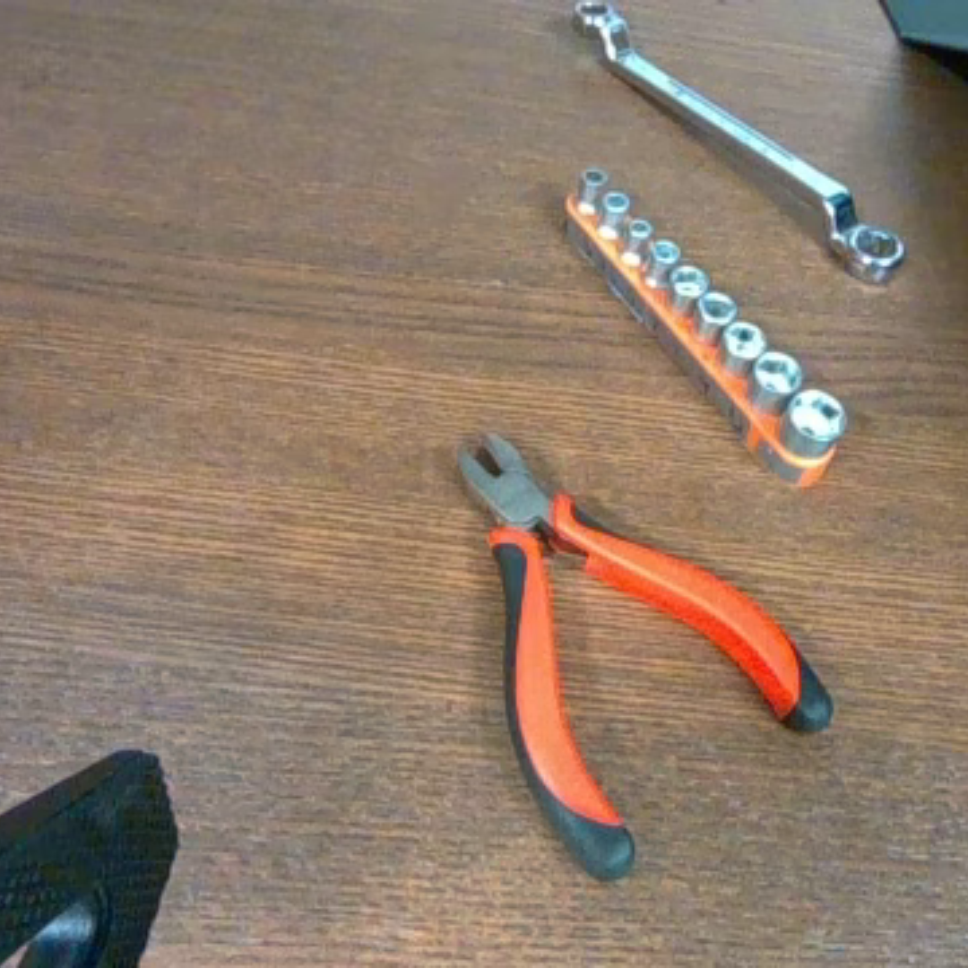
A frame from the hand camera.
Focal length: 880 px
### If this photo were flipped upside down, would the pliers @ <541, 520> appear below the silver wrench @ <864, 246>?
no

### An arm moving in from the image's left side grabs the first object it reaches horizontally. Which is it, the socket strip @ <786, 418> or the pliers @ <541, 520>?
the pliers

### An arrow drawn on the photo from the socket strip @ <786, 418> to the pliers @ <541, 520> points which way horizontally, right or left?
left

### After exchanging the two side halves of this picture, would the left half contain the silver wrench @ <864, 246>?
yes

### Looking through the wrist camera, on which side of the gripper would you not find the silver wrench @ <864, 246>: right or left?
left

